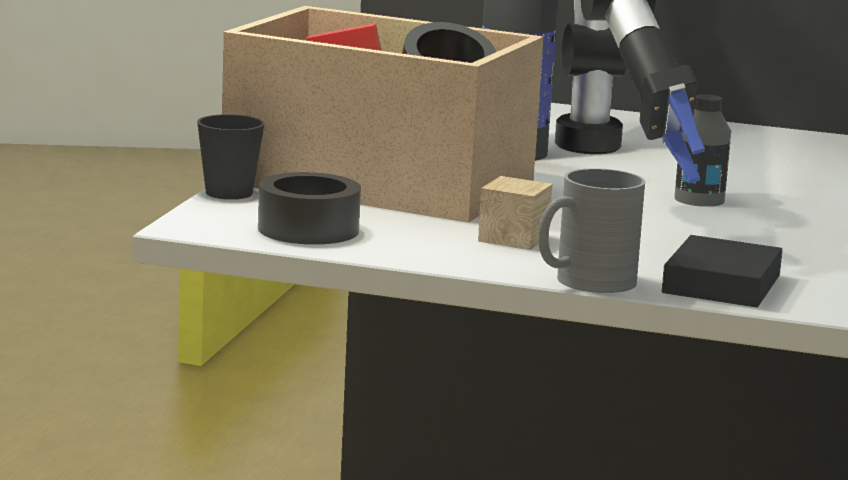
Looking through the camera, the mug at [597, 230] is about 200 cm away.
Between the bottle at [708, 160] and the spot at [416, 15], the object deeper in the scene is the spot at [416, 15].
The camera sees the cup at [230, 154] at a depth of 225 cm.
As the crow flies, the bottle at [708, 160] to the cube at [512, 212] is 30 cm.
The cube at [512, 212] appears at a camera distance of 214 cm.
